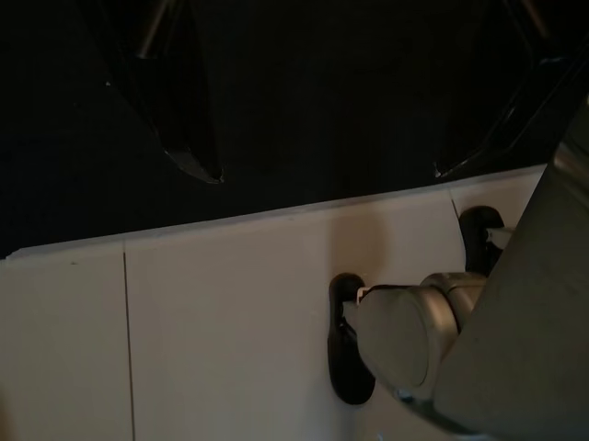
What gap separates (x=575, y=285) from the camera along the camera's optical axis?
12.5cm

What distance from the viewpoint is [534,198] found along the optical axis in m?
0.14

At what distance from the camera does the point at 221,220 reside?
0.61 meters

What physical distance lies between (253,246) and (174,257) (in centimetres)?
12.9

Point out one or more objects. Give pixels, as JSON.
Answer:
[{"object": "floor", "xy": [230, 331]}]

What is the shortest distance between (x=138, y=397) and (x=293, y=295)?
0.894ft

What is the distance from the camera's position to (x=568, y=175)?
0.12 m

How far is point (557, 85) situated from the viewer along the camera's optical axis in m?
0.07

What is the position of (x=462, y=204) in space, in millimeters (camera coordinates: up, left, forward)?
(39, -295, 641)

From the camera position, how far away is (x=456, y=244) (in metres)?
0.62

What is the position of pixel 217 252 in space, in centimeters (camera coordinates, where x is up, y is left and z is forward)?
(-4.2, 12.6, 59.5)

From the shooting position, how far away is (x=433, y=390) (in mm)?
230

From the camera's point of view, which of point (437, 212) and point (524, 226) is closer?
point (524, 226)

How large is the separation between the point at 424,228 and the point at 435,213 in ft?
0.12

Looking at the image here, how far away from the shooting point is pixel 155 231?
0.60 meters

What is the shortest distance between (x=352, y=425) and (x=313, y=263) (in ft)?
0.81

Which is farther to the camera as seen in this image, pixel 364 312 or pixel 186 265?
pixel 186 265

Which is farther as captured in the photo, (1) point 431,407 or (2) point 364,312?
(2) point 364,312
